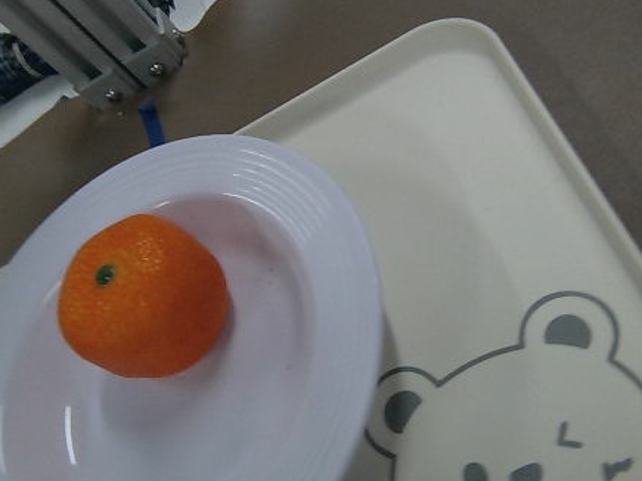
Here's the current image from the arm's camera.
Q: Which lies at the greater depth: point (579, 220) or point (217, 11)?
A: Point (217, 11) is further away.
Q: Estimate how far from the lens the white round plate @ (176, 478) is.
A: The depth is 29.2 centimeters.
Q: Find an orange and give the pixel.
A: (142, 295)
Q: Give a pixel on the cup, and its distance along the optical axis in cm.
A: The camera can't see the cup from here.
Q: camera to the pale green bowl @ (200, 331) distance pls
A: I don't see a pale green bowl.
